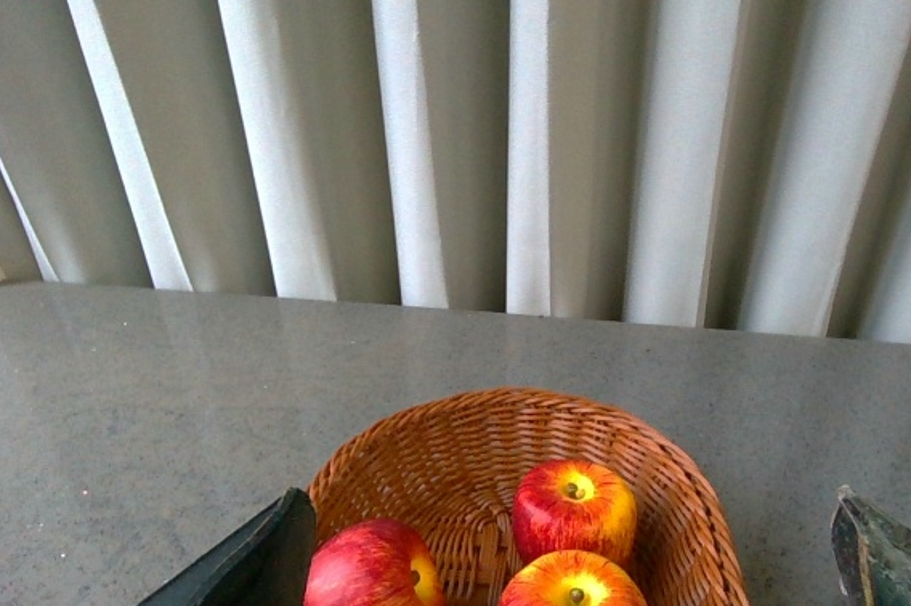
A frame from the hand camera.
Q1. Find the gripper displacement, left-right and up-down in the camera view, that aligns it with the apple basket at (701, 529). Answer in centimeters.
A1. 9.3 right; 16.8 down

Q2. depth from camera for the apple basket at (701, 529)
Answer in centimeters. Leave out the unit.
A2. 33.7

